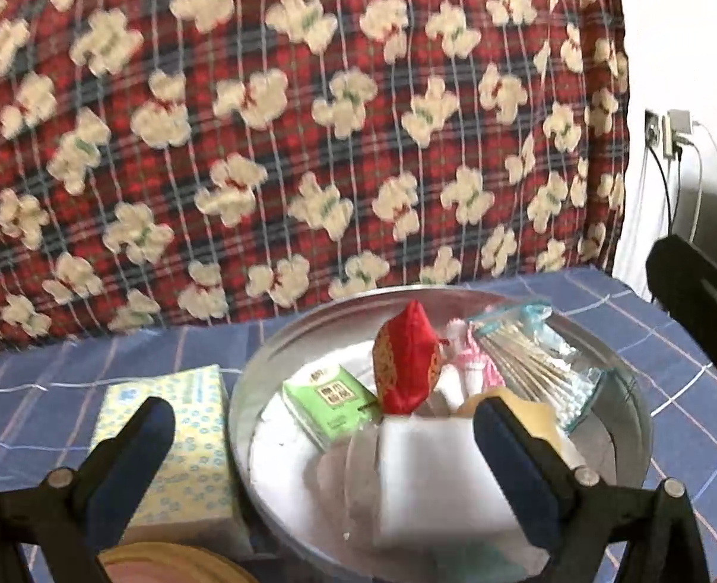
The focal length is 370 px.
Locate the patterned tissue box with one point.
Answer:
[177,452]

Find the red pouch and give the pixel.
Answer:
(405, 366)

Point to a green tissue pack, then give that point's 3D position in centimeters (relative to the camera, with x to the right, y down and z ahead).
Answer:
[333,402], at (-1.6, 7.6, 24.0)

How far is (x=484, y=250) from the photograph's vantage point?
0.473 meters

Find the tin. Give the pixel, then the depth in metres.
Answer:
(274, 360), 0.261 metres

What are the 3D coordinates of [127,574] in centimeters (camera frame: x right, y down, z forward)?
(-9.5, 12.3, 9.5)

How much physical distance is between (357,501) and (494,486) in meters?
0.063

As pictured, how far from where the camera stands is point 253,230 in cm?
37.2

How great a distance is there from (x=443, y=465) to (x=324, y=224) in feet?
1.030

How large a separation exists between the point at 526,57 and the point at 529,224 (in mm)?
235

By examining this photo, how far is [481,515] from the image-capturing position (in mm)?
118

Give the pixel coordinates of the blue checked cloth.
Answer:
(7, 425)

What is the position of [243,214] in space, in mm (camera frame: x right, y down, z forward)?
(-119, -81, 358)

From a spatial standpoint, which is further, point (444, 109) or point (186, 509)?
point (444, 109)

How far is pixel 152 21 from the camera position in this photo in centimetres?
23.0

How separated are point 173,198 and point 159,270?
83mm

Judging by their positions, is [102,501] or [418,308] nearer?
[102,501]

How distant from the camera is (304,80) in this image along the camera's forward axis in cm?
31.7

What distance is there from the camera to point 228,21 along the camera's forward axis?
0.854 feet

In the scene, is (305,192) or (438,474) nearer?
(438,474)

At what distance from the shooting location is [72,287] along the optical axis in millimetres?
318

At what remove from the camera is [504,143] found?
41.2 cm
